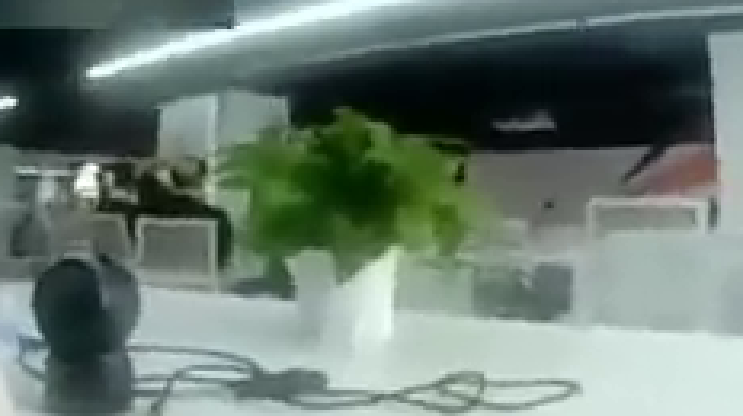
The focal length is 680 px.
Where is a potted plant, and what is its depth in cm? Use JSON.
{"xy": [347, 193], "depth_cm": 83.0}
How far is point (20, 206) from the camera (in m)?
4.943
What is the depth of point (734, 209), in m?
3.980
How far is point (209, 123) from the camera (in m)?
4.981
